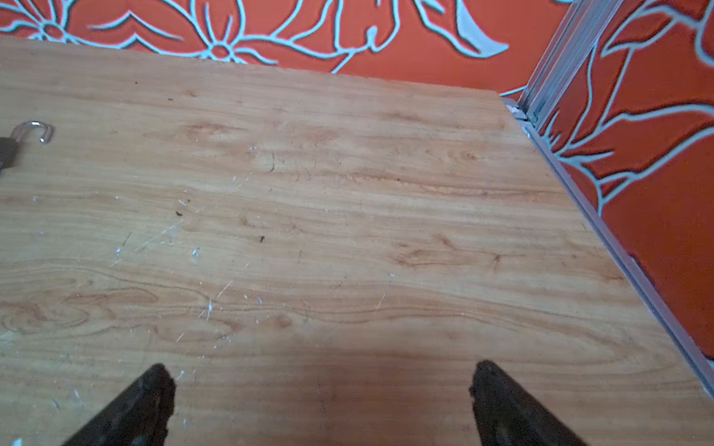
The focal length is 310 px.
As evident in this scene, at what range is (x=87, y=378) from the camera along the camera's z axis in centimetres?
15.6

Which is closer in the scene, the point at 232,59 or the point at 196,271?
the point at 196,271

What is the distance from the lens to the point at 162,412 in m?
0.09

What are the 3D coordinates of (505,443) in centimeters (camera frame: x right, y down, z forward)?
(3.7, 5.2, 9.0)

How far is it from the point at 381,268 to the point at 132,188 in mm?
208

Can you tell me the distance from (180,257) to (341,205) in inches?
5.09

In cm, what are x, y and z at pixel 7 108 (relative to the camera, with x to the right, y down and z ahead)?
(-34.7, -10.6, 26.7)

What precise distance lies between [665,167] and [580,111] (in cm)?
12.9

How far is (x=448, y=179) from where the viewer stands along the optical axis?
1.032 ft

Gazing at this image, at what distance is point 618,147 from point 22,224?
0.56 m

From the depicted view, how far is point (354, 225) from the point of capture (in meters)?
0.26

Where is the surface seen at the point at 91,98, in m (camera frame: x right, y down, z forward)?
(-0.286, -0.126, 0.300)

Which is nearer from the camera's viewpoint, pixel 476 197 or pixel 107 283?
pixel 107 283

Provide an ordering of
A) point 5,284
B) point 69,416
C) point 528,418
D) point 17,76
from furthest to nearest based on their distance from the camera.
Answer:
1. point 17,76
2. point 5,284
3. point 69,416
4. point 528,418

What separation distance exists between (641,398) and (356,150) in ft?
0.85

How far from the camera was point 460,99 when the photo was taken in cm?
42.6

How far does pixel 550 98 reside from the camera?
46.4cm

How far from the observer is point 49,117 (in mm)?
270

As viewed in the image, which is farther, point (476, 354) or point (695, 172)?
point (695, 172)

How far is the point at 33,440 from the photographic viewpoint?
0.14m

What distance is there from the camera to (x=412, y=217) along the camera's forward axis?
0.897ft

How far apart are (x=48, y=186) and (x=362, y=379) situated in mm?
273

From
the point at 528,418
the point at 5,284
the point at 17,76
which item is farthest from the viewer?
the point at 17,76
